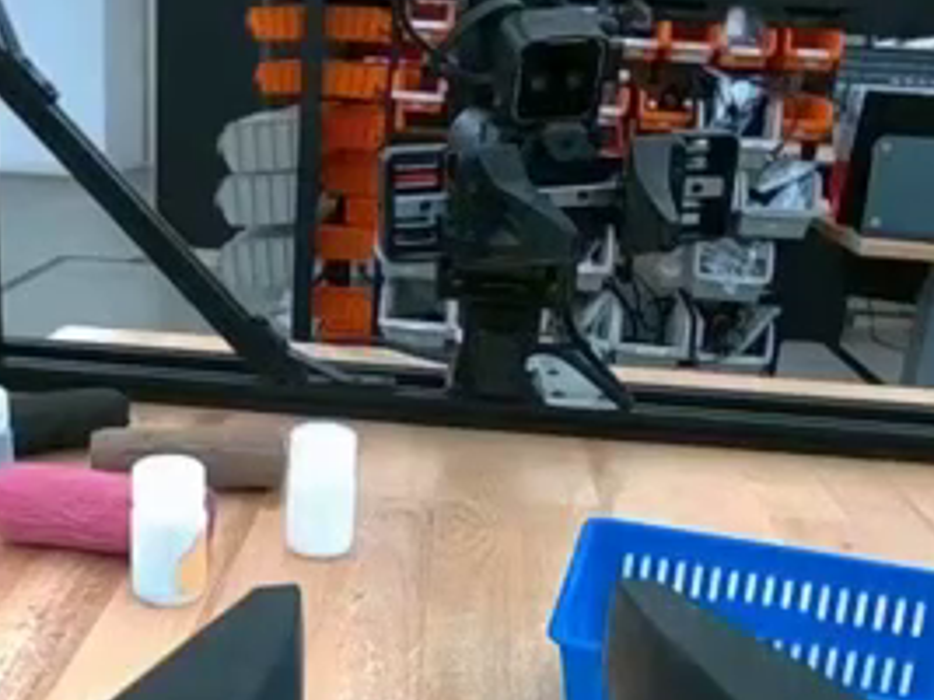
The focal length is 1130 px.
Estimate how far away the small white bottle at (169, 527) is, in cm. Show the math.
Physical span ≈ 6.6 cm
Opposite edges: (169, 456), (169, 603)
Span in the image = 603 - 456 = 147 px
Depth = focal length * physical span / span in the image = 1130 * 6.6 / 147 = 50.7 cm
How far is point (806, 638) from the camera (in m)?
0.452
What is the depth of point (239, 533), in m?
0.587
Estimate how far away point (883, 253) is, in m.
2.115
